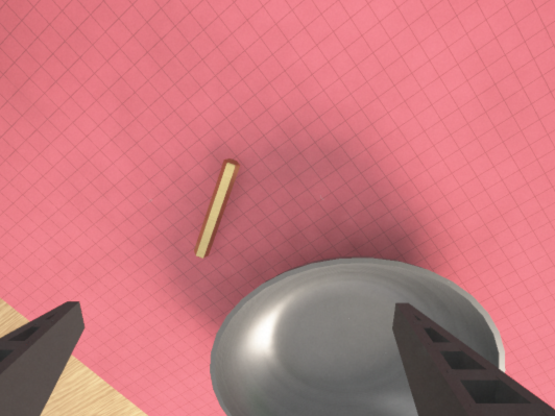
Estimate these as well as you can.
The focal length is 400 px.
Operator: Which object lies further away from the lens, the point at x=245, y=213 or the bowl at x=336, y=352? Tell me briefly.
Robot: The bowl at x=336, y=352, it's more distant.
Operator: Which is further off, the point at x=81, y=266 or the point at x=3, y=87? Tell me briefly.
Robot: The point at x=81, y=266 is more distant.
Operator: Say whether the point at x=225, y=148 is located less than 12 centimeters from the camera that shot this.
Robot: No.
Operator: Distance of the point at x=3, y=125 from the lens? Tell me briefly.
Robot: About 21.3 centimeters from the camera.
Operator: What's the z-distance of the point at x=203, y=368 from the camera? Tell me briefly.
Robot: That's 28.3 centimeters.
